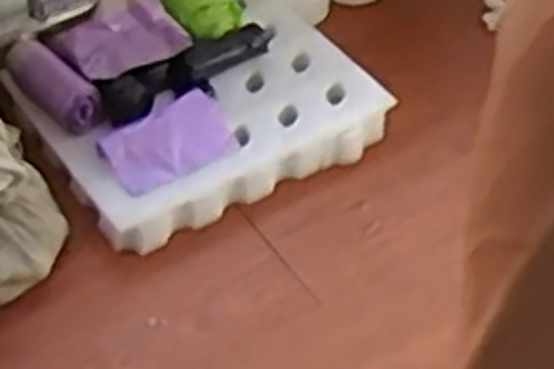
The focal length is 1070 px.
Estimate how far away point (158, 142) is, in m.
1.056
